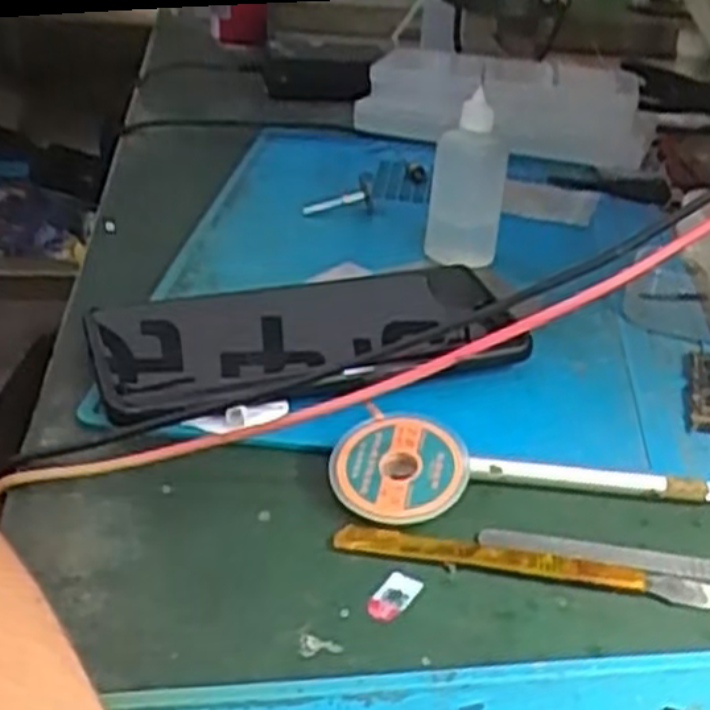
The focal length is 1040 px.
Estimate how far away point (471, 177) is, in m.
0.459
